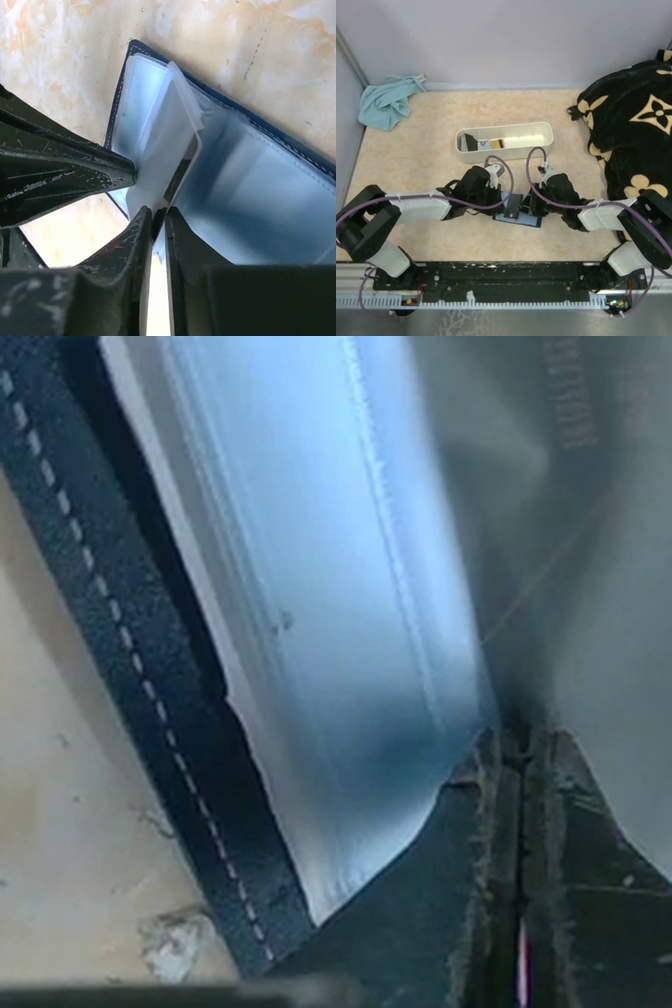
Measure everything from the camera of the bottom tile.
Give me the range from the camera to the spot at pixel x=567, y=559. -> 13.9cm.
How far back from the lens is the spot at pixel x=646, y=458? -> 13.3cm.
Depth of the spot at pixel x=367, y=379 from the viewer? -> 13.1cm.
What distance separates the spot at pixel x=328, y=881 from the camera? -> 14.7cm.
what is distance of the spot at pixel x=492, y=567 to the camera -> 13.9cm.
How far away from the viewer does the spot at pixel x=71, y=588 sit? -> 13.3cm.
